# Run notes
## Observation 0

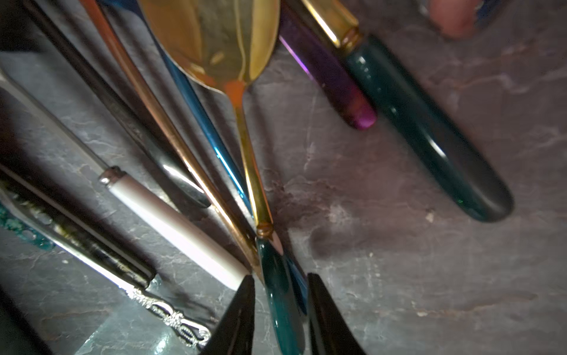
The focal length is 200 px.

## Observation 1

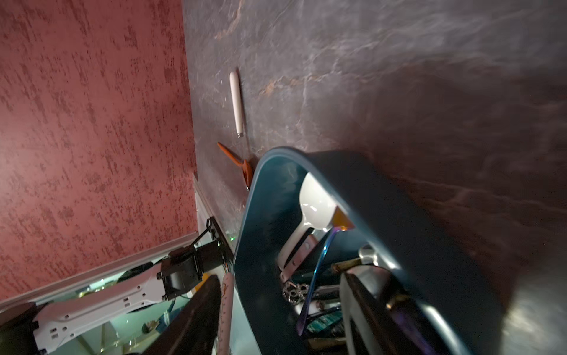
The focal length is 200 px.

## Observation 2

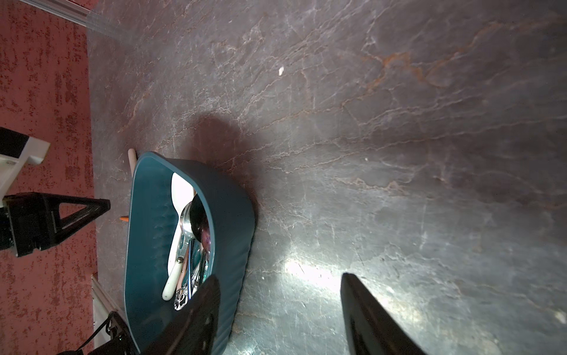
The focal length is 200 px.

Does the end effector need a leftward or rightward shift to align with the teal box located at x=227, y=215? Left.
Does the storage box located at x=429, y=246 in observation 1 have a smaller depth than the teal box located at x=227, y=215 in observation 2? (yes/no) Yes.
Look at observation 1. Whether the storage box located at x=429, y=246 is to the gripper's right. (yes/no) Yes.
